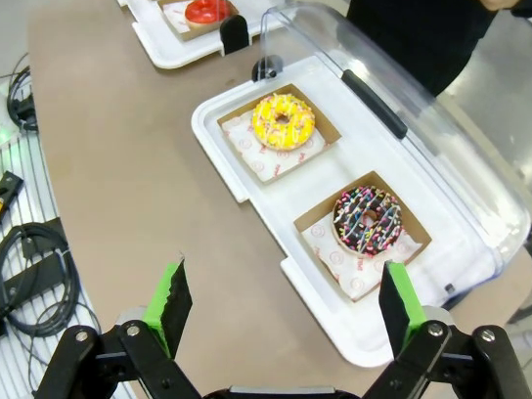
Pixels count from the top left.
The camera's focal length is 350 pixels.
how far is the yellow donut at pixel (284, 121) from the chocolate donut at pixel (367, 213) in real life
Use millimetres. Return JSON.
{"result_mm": 186}
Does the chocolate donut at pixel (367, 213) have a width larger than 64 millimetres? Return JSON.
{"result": true}
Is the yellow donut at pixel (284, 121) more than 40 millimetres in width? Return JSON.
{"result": true}
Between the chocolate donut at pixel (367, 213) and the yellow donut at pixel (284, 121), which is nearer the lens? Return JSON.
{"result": "chocolate donut"}
